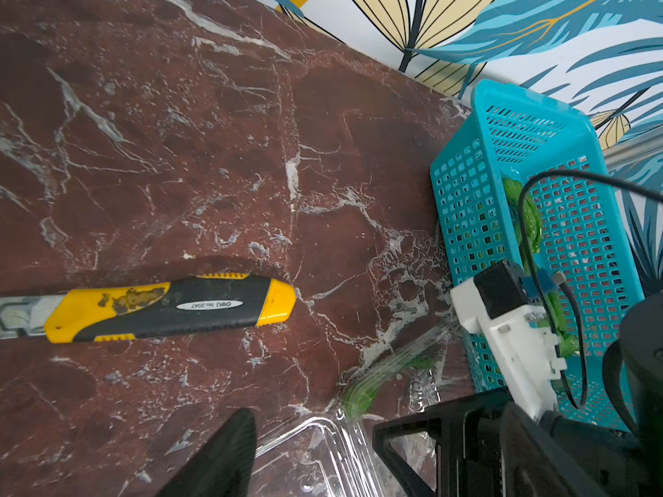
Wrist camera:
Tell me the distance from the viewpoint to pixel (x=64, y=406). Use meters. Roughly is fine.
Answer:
0.20m
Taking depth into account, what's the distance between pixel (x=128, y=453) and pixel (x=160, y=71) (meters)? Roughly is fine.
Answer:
0.24m
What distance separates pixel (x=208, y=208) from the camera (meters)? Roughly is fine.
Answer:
0.26m
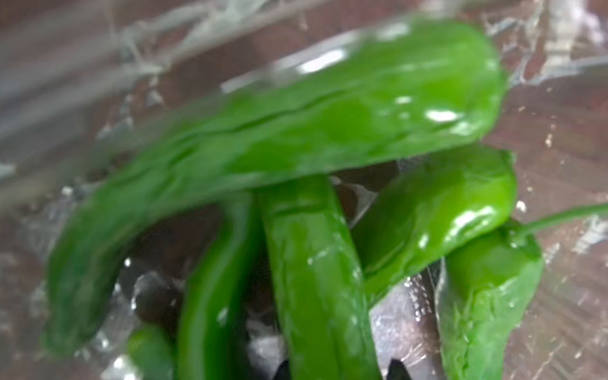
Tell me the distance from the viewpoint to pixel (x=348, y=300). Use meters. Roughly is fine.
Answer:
0.08m
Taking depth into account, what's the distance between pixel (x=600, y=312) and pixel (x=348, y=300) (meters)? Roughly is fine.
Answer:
0.13m
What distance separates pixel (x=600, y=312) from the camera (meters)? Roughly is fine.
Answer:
0.15m
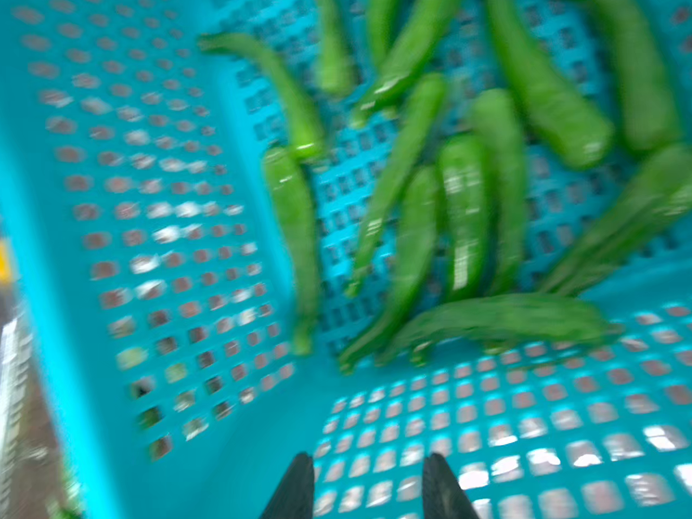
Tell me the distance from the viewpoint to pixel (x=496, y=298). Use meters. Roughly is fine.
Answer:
0.15m
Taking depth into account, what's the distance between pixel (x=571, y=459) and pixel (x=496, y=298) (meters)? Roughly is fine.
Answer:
0.06m
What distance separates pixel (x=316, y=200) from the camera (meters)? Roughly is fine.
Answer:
0.20m
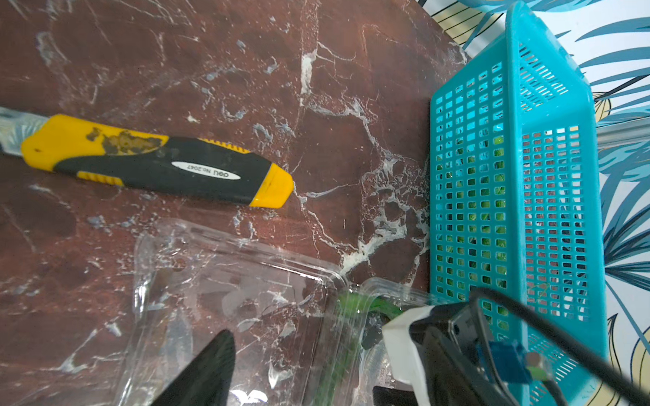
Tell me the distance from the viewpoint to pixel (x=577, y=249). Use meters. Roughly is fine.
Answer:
0.35m
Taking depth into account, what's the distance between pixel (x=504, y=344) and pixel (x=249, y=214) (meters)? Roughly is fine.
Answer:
0.17m
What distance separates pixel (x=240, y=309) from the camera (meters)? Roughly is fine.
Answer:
0.18m
